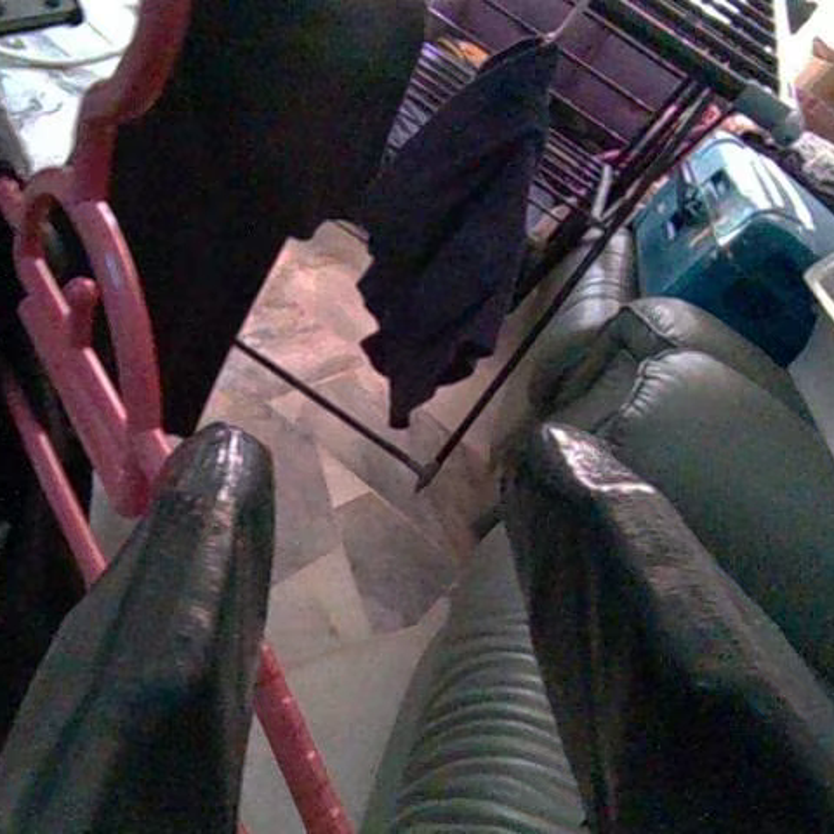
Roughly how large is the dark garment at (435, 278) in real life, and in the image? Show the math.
Actual span ≈ 29.6 cm
Edge pixels: (411, 410), (471, 83)
Apparent span = √((471 - 411)² + (410 - 83)²) = 332 px
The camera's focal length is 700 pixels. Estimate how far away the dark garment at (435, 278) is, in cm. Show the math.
Depth = focal length · actual span / apparent span = 700 · 29.6 / 332 = 62.4 cm
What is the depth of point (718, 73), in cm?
58.5
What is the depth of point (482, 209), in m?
0.604
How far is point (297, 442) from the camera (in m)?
1.222
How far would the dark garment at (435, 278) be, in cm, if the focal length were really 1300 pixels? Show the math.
Depth = focal length · actual span / apparent span = 1300 · 29.6 / 332 = 115.9 cm
